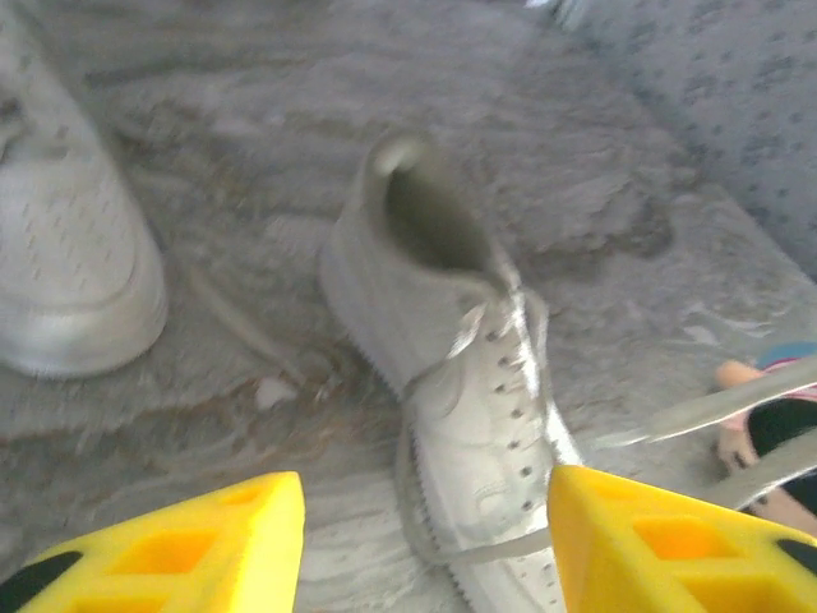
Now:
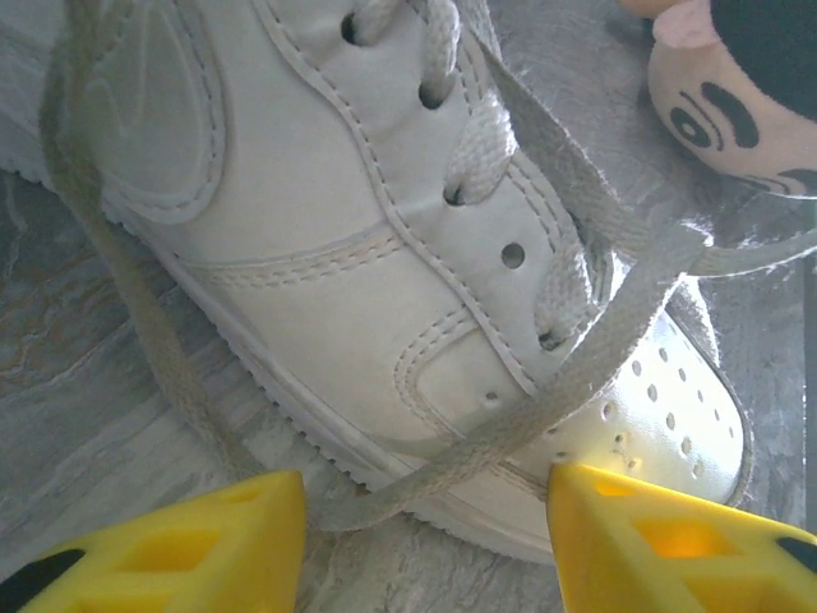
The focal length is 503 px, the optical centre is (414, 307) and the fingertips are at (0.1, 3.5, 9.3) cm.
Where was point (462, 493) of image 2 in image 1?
[481, 570]
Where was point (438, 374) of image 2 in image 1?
[488, 502]
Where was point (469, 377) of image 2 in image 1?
[498, 507]
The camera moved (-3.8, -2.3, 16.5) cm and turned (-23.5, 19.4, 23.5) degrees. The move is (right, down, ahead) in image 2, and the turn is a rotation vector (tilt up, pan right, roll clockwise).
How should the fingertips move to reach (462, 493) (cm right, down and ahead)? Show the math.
In image 1: (481, 570)
Lens distortion: small
With the camera's turn undone = (481, 570) rotated by (23.5, -19.4, -23.5) degrees = (362, 336)
Disparity in y = 336 - 493 = -157 px
Pixels from centre = 336 - 307 = 29 px
Depth = (focal length * move down - pixels from centre * move ahead) / disparity = (503 * (-2.3) - 29 * 16.5) / (-157) = (-1156.9 - 478.5) / (-157) = -1635.4 / (-157) = 10.4 cm
Right of the camera = (x - centre x) * depth / focal length = (462 - 414) * 10.4 / 503 = 1.0 cm
Down from the camera = (y - centre y) * depth / focal length = (493 - 307) * 10.4 / 503 = 3.8 cm
Offset = (right, down, depth) - fingertips = (1.0, 3.8, 10.4) - (0.1, 3.5, 9.3) = (0.9, 0.3, 1.1) cm
Between the fingers? maybe
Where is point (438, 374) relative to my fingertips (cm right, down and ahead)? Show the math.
In image 1: (488, 502)
Lens distortion: small
With the camera's turn undone = (488, 502) rotated by (23.5, -19.4, -23.5) degrees = (345, 282)
Disparity in x = 345 - 438 = -93 px
Pixels from centre = 345 - 414 = -69 px
Depth = (focal length * move right - pixels from centre * move ahead) / disparity = (503 * (-3.8) - (-69) * 16.5) / (-93) = (-1911.4 - (-1138.5)) / (-93) = -772.9 / (-93) = 8.3 cm
Right of the camera = (x - centre x) * depth / focal length = (438 - 414) * 8.3 / 503 = 0.4 cm
Down from the camera = (y - centre y) * depth / focal length = (374 - 307) * 8.3 / 503 = 1.1 cm
Offset = (right, down, depth) - fingertips = (0.4, 1.1, 8.3) - (0.1, 3.5, 9.3) = (0.3, -2.4, -1.0) cm
Between the fingers? no
